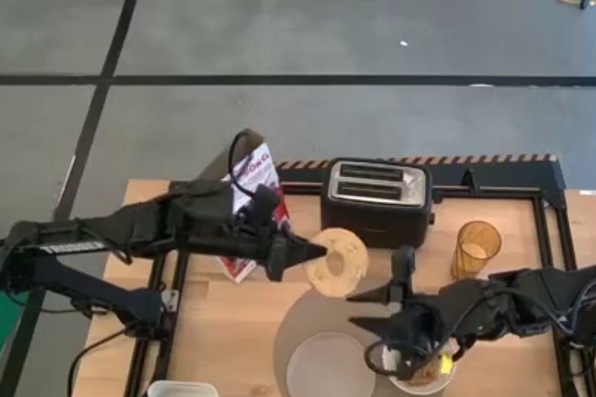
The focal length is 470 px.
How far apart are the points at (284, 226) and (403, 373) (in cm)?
28.0
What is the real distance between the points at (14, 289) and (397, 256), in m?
0.581
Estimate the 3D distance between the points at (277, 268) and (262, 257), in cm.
7.1
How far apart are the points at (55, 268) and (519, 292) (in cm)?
71.2
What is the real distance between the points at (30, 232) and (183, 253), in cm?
20.4
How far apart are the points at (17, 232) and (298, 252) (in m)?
0.386
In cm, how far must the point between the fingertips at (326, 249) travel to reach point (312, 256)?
2.8
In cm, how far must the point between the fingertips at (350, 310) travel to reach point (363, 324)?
3.0
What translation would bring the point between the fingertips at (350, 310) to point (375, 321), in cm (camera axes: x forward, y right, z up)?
-0.8, 3.7, -1.6
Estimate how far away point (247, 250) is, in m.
0.676
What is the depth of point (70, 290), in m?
0.787
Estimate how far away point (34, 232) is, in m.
0.652
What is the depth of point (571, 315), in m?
0.931
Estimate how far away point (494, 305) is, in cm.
52.2
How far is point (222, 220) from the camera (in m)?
0.611
